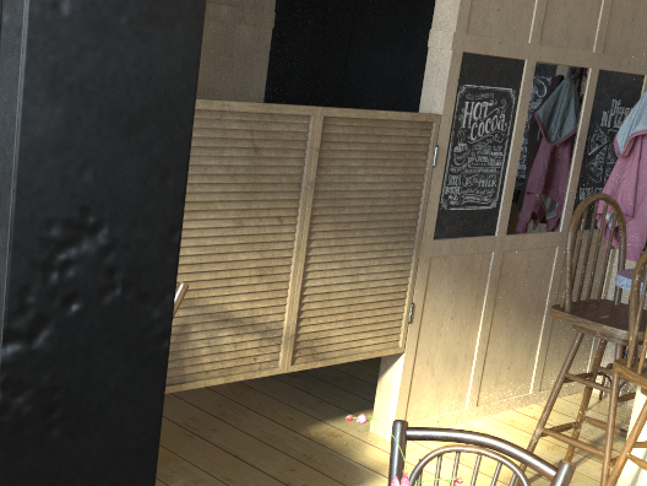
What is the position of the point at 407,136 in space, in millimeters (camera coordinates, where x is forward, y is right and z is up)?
(4253, 326, 413)

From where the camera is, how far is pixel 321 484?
406 cm

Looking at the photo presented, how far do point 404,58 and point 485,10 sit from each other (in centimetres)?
139

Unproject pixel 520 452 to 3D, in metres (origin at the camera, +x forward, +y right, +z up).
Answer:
(2.11, 0.38, -0.41)

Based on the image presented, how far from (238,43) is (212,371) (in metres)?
1.74

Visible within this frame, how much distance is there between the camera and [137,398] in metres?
0.28

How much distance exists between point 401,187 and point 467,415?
1278 millimetres

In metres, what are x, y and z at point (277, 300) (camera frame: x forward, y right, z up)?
(3.94, -0.17, -0.21)

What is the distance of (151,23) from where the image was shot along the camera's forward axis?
0.26 metres

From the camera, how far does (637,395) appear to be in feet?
12.6

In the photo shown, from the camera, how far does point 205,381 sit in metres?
3.75

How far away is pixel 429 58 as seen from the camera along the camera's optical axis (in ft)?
14.4

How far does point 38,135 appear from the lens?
0.25 m

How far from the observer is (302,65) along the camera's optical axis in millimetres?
5840

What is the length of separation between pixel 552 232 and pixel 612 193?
1.12ft

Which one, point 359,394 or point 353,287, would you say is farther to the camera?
point 359,394

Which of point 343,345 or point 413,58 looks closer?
point 343,345

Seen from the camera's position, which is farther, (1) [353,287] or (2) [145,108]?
(1) [353,287]

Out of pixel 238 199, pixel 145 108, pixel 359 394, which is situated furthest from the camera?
pixel 359 394

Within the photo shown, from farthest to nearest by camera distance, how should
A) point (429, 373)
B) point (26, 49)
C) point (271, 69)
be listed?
point (271, 69), point (429, 373), point (26, 49)

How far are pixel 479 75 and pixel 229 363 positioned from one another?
1.61m

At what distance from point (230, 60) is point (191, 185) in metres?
1.49

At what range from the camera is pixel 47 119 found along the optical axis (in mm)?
246
